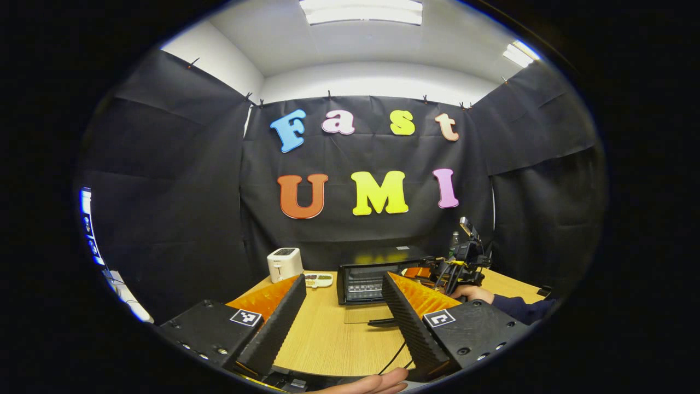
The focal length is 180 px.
Q: Let me know whether pixel [308, 219] is farther from the camera than 500 mm.
A: Yes
Q: Pixel [242, 112] — depth (millimeters)?
A: 905
Q: Estimate how far from the lens pixel [372, 235] is. Report lengths in millimeters.
A: 940
Q: Taking depth into account, what's the distance between pixel [293, 185] and pixel [372, 235] (millimeters)?
A: 556
Q: Of the two, pixel [222, 126] and pixel [476, 229], which is closest to the camera?
A: pixel [222, 126]
